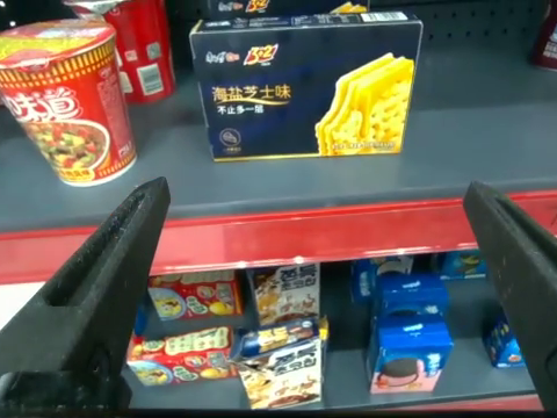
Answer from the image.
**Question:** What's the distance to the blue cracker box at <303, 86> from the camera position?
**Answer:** That's 28.3 centimetres.

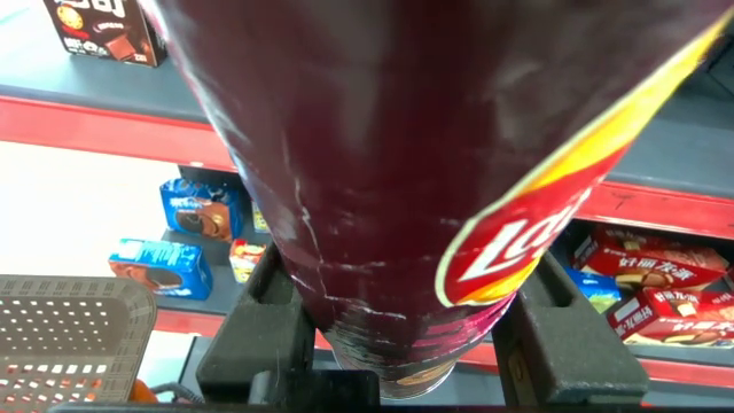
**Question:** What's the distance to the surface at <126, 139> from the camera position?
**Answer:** That's 33.4 centimetres.

